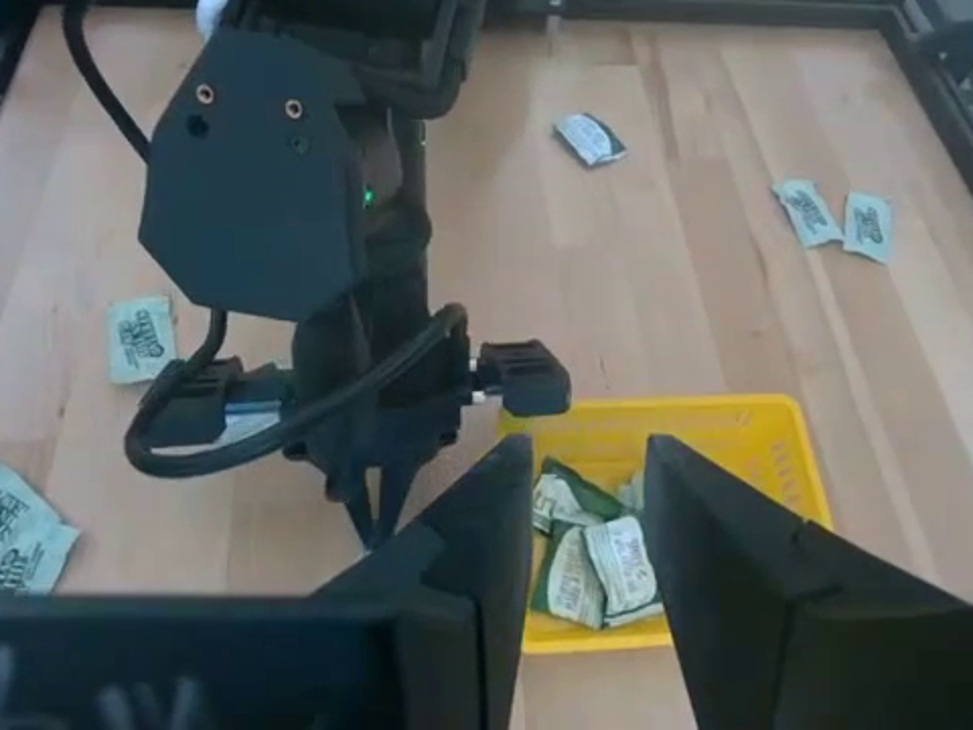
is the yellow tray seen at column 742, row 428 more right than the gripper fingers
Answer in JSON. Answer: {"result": true}
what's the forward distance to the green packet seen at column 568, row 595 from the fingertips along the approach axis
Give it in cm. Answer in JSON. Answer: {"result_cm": 16.6}
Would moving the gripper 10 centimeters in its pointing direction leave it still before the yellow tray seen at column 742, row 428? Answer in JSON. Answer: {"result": true}
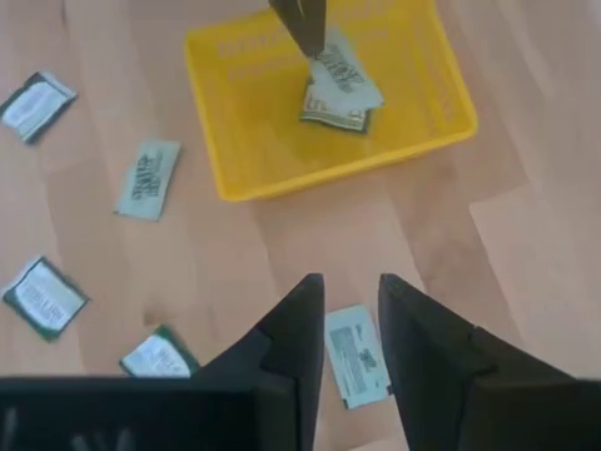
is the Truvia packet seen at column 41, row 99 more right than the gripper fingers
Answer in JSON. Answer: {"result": false}
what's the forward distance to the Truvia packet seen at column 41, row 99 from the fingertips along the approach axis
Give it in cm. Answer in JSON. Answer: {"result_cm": 22.3}
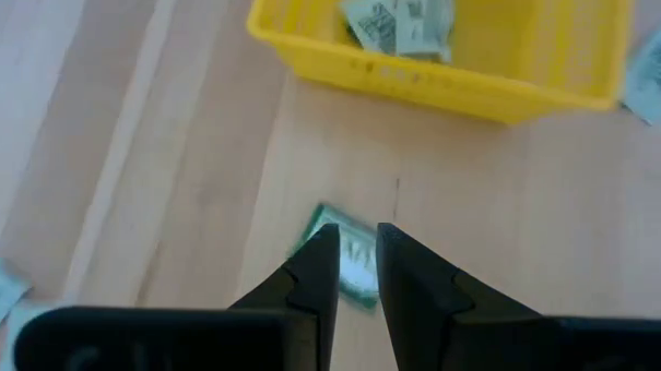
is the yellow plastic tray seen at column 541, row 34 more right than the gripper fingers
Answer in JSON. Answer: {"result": true}
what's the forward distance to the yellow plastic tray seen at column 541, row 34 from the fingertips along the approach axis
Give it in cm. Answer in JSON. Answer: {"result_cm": 10.5}
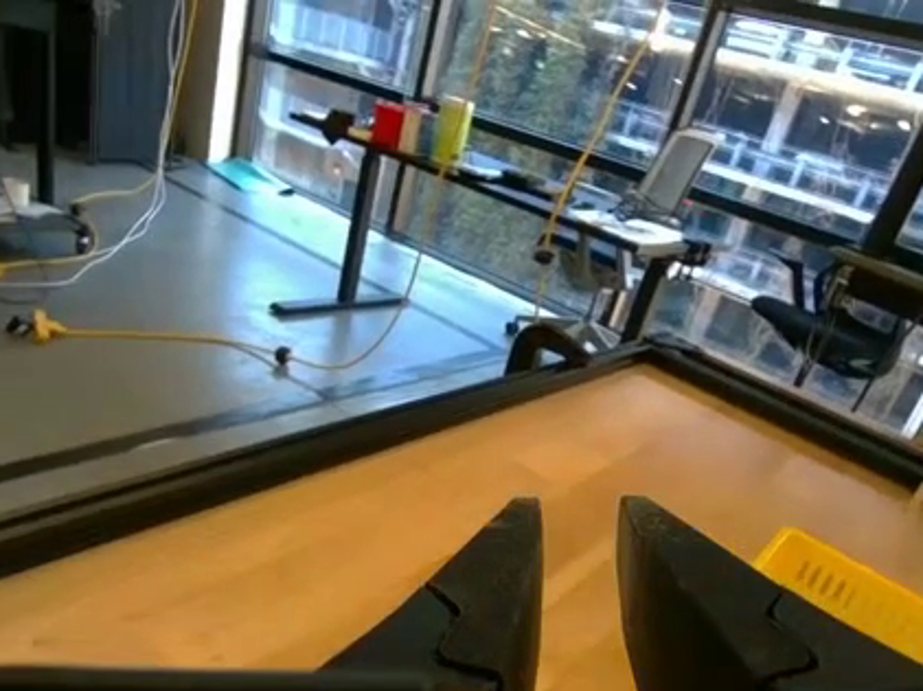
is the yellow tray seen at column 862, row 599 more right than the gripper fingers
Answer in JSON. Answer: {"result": true}
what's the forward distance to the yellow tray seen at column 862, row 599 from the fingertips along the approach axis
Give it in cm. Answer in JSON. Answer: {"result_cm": 23.1}
